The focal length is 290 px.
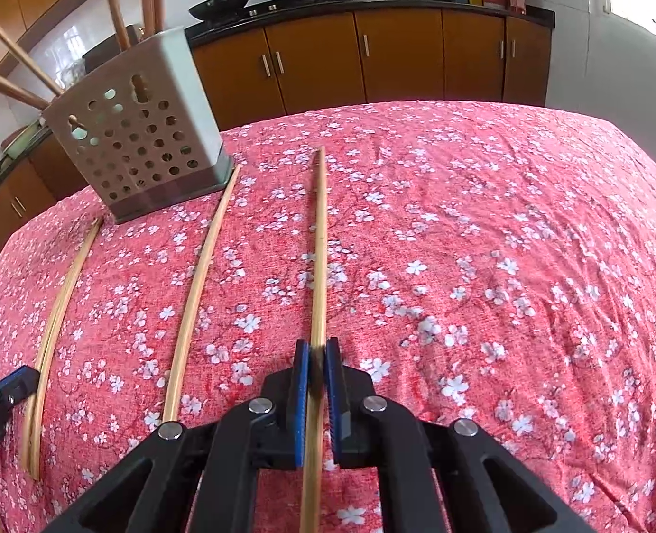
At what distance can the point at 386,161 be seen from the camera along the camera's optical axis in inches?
8.88

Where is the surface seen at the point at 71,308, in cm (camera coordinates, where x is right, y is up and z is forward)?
(-21.8, -3.4, 17.6)

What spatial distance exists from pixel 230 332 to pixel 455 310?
11.5cm

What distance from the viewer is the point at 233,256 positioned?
0.179m

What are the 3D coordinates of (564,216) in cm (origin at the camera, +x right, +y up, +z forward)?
(17.4, 3.8, 16.2)

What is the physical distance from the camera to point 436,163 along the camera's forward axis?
0.217 meters

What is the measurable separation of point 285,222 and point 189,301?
81mm

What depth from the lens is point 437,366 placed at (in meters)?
0.118

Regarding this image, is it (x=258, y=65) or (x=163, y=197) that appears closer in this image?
(x=163, y=197)

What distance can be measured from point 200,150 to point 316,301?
156 mm

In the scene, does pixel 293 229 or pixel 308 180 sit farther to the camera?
pixel 308 180

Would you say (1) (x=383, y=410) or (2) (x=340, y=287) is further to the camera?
(2) (x=340, y=287)

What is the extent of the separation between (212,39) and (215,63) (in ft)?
0.402

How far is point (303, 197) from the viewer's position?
0.683 ft

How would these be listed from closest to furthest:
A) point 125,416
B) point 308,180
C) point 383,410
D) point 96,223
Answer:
point 383,410 → point 125,416 → point 308,180 → point 96,223

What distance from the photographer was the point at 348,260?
0.165 meters

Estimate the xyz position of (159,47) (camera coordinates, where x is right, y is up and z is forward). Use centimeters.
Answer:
(-10.8, 14.6, 12.8)

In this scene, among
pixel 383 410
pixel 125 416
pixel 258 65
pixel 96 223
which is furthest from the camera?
pixel 258 65

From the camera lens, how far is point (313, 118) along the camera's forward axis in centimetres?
30.0

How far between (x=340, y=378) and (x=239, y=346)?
2.81 inches

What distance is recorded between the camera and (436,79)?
116.0 centimetres

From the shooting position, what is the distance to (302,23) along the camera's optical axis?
2.971 feet

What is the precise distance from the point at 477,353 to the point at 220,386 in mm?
123
